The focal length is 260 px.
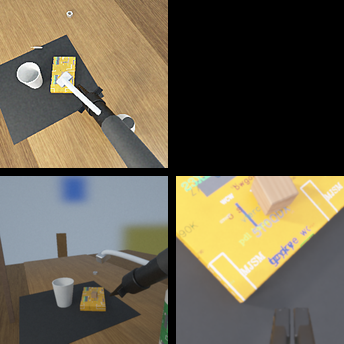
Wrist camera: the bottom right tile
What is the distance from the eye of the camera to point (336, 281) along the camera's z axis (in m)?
0.205

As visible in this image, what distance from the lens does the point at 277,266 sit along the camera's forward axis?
0.584 ft

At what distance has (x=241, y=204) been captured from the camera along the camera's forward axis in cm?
18.2

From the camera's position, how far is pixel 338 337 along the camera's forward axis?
19.7cm
